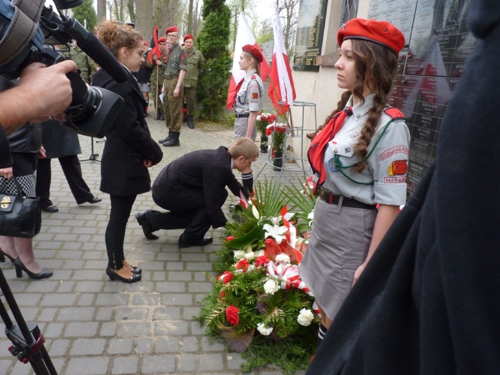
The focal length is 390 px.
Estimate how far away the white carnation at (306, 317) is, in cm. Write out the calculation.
Edges: (305, 308), (305, 326)
Actual size ≈ 11.7 cm
Size in pixels = 326 - 308 = 18 px
Distance = focal length × actual size / size in pixels = 390 × 11.7 / 18 = 253.5 cm
